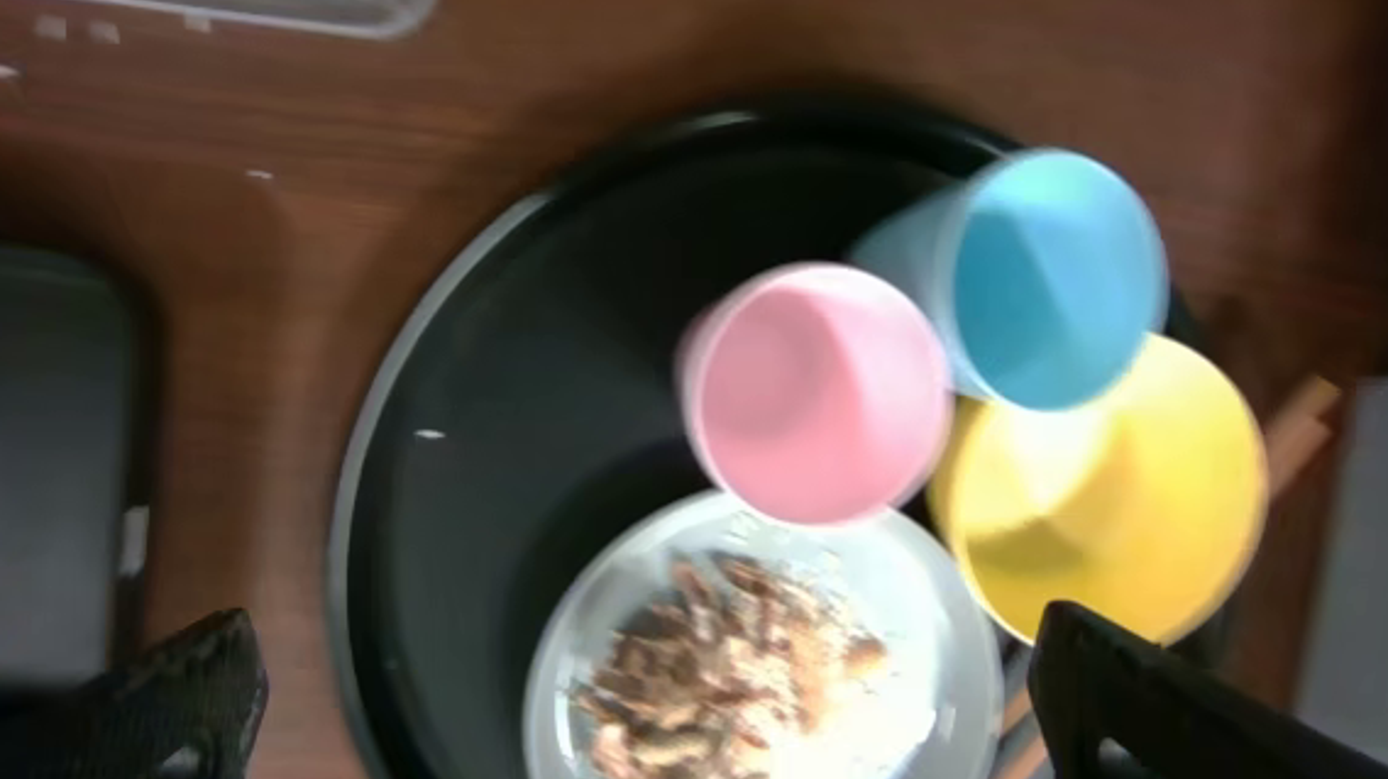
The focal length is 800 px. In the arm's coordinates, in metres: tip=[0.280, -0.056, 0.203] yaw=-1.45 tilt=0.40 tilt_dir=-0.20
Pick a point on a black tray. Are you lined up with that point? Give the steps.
Black tray: pixel (519, 450)
Going straight down, the gripper lands at: (579, 413)
Gap right in the picture ≈ -0.023 m
Gap up in the picture ≈ -0.014 m
Picture right, in the arm's axes = (cos(yaw), sin(yaw)) = (cos(-1.45), sin(-1.45)) = (0.121, -0.993)
Picture up, in the arm's axes = (-sin(yaw), cos(yaw)) = (0.993, 0.121)
Move = gap right * picture right + gap up * picture up = -0.023 * (0.121, -0.993) + (-0.014) * (0.993, 0.121) = (-0.017, 0.021) m
Goal = tip + move = (0.280, -0.056) + (-0.017, 0.021) = (0.263, -0.035) m
Distance to move = sqrt((-0.017)^2 + 0.021^2) = 0.027 m
Lined up (within 0.02 m)? 0.027 >= 0.02, so no
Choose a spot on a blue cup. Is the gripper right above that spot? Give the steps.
Blue cup: pixel (1025, 255)
Going straight down, the gripper lands at: (579, 413)
Gap right in the picture ≈ 0.144 m
Gap up in the picture ≈ 0.059 m
Picture right, in the arm's axes = (cos(yaw), sin(yaw)) = (cos(-1.45), sin(-1.45)) = (0.121, -0.993)
Picture up, in the arm's axes = (-sin(yaw), cos(yaw)) = (0.993, 0.121)
Move = gap right * picture right + gap up * picture up = 0.144 * (0.121, -0.993) + 0.059 * (0.993, 0.121) = (0.076, -0.136) m
Goal = tip + move = (0.280, -0.056) + (0.076, -0.136) = (0.356, -0.192) m
Distance to move = sqrt(0.076^2 + (-0.136)^2) = 0.156 m
Lined up (within 0.02 m)? 0.156 >= 0.02, so no
